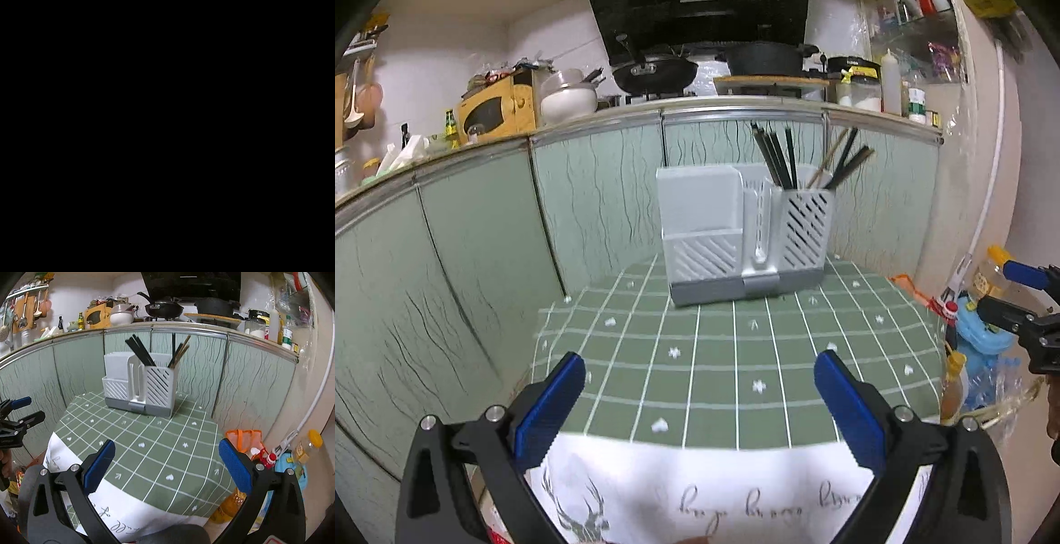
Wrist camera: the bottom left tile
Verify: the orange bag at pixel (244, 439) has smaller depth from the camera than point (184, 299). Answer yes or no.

yes

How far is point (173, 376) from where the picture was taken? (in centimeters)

The camera is 32.9 centimeters from point (173, 376).

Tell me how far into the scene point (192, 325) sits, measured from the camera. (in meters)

Close to 0.590 meters.

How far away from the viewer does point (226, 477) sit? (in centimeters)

The camera is 26.4 centimeters from point (226, 477).

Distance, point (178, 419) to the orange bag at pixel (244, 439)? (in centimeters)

Estimated: 46.1 centimeters.

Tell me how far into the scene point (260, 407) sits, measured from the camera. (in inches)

Around 24.1 inches.

